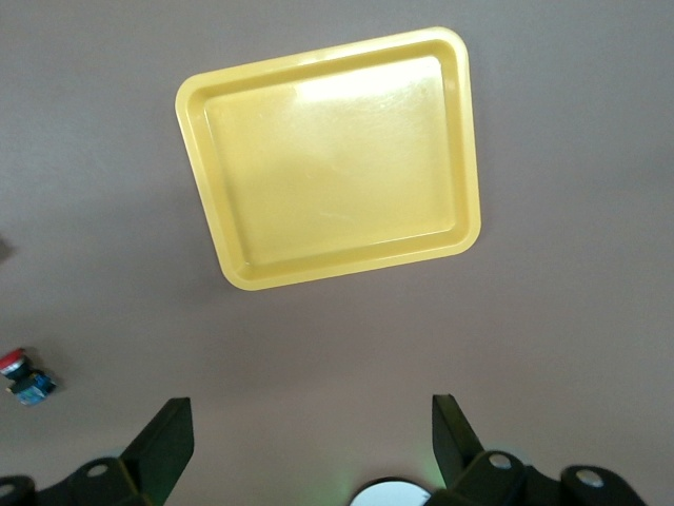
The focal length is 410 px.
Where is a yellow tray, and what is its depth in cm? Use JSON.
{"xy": [333, 155], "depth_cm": 50.5}
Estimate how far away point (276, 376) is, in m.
0.605
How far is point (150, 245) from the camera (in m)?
0.539
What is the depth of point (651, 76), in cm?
47.7
